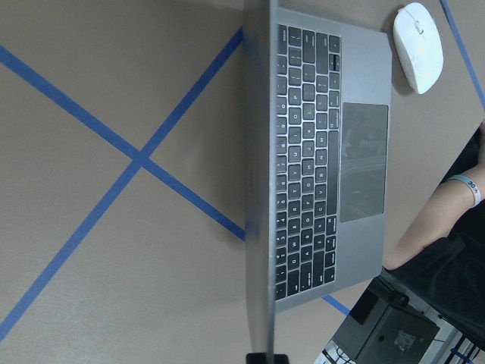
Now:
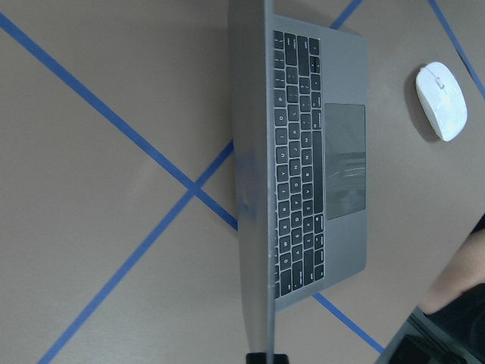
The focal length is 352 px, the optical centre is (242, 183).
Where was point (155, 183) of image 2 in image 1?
[91, 154]
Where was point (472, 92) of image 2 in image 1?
[447, 39]
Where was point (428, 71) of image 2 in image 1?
[407, 13]
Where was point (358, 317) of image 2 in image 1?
hidden
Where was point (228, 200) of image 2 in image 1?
[185, 170]
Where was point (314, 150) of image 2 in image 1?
moved
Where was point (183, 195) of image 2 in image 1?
[129, 167]
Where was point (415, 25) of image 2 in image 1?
out of view
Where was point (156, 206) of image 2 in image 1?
[94, 183]
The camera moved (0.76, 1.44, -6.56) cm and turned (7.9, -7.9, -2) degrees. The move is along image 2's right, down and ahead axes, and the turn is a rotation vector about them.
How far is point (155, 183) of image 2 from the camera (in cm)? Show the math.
Same point in image 1: (91, 154)
Lens distortion: small
Without the rotation = (91, 154) rotated by (-7.9, 7.9, 2) degrees = (146, 199)
Disparity in y = 199 - 183 = 16 px
Pixels from centre = 199 - 183 = 16 px
Depth = (focal length · move down - pixels from centre · move ahead) / disparity = (352 · 1.44 - 16 · (-6.56)) / 16 = (506.88 - (-104.96)) / 16 = 611.84 / 16 = 38.2 cm
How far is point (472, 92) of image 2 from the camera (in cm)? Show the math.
Same point in image 1: (447, 39)
Lens distortion: small
Without the rotation = (447, 39) rotated by (-7.9, 7.9, 2) degrees = (511, 91)
Disparity in x = 511 - 472 = 39 px
Pixels from centre = 511 - 242 = 269 px
Depth = (focal length · move right - pixels from centre · move ahead) / disparity = (352 · 0.76 - 269 · (-6.56)) / 39 = (267.52 - (-1764.64)) / 39 = 2032.16 / 39 = 52.1 cm
